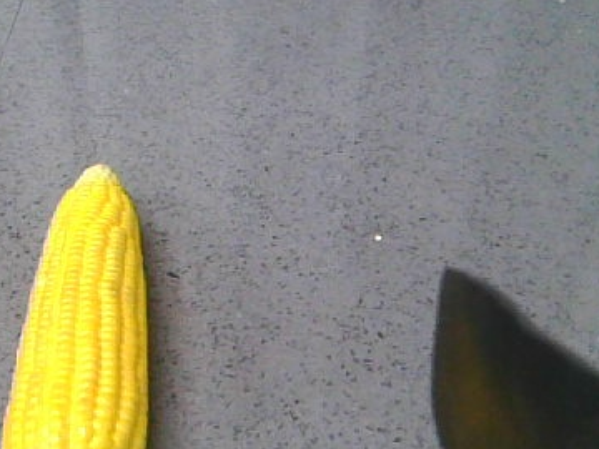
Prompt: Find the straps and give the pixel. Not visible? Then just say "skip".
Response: skip

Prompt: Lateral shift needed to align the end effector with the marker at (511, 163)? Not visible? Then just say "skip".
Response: skip

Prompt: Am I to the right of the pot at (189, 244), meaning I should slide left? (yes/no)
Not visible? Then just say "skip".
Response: skip

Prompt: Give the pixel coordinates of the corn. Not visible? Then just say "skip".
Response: (87, 343)

